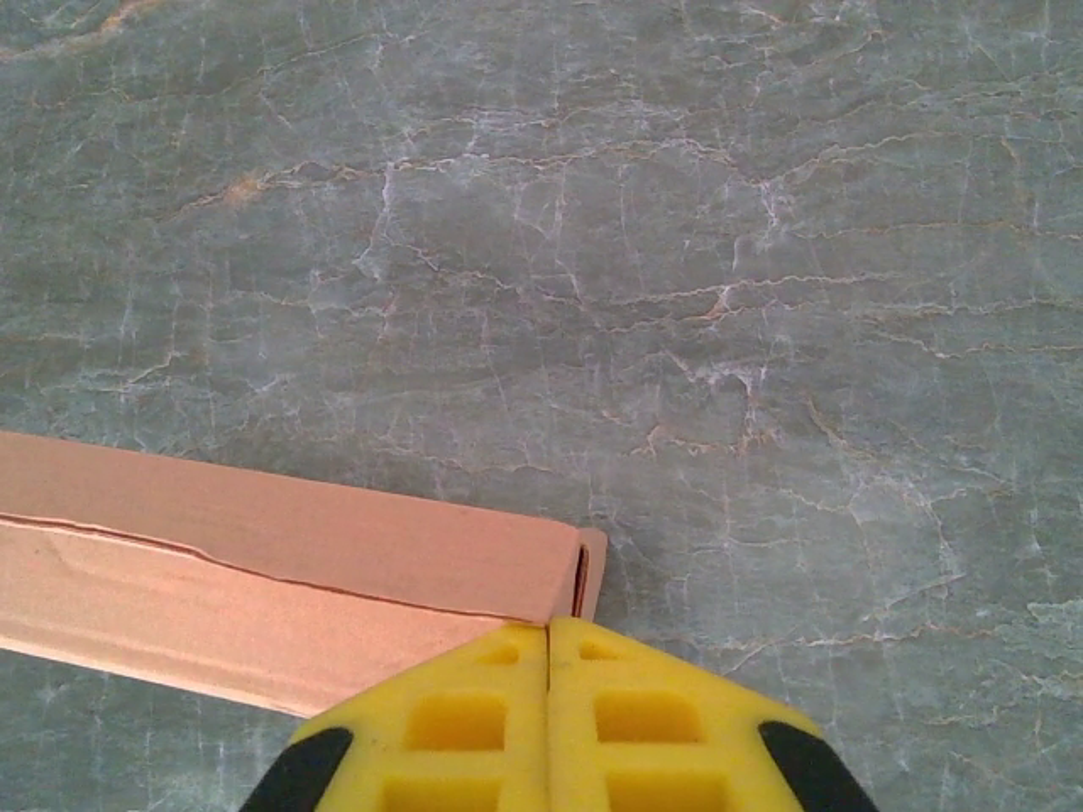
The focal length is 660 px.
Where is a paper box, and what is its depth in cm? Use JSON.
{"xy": [268, 591], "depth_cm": 12.2}
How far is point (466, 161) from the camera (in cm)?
26.1
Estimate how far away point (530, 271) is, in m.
0.248
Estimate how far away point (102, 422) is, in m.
0.253
